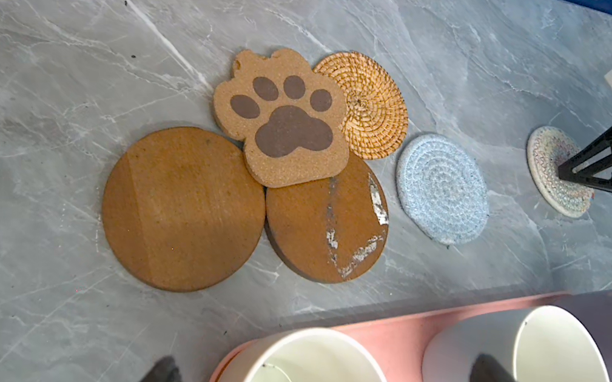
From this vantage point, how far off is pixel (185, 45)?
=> 34 cm
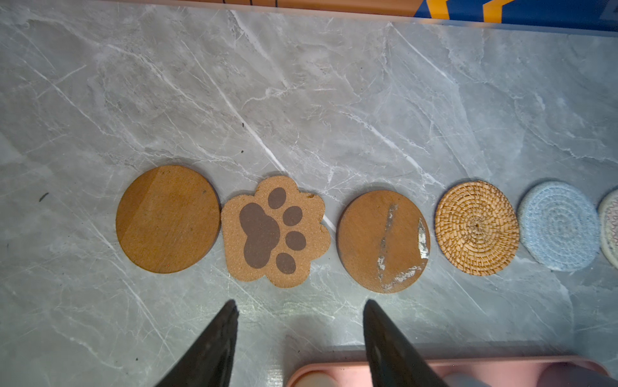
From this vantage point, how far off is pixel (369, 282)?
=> 24 cm
